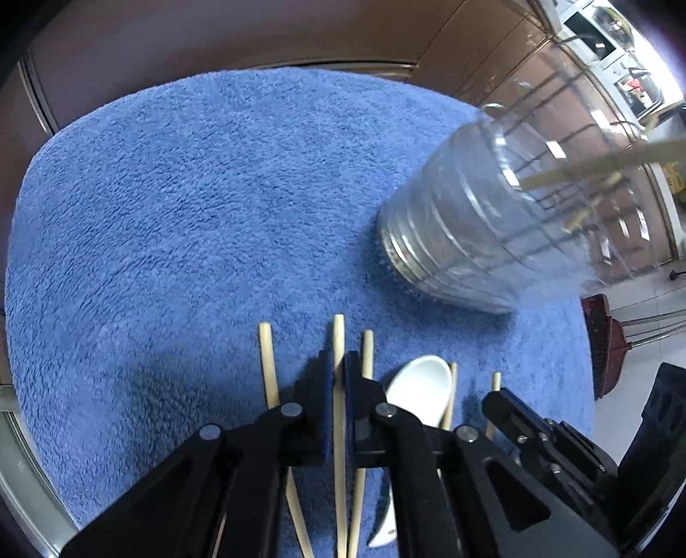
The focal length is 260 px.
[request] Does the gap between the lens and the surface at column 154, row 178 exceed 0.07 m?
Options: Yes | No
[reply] Yes
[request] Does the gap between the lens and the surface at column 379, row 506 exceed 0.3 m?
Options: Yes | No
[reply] No
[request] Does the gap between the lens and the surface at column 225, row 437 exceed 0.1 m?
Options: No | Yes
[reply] No
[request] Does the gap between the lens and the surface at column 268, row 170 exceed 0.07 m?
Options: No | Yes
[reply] Yes
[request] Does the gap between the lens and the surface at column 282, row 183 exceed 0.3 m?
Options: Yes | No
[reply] No
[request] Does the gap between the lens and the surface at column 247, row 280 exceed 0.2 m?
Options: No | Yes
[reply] No
